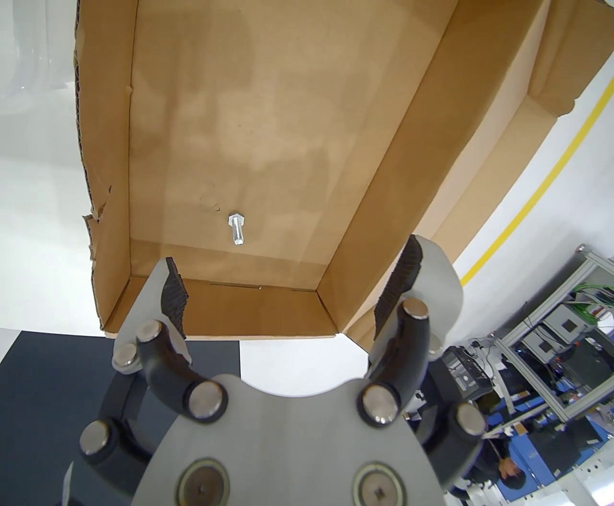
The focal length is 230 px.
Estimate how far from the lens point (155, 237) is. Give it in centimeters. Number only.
20.2

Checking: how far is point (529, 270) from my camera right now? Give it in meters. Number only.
1.759

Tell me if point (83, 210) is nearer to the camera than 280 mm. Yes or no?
yes

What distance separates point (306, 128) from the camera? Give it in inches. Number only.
7.2

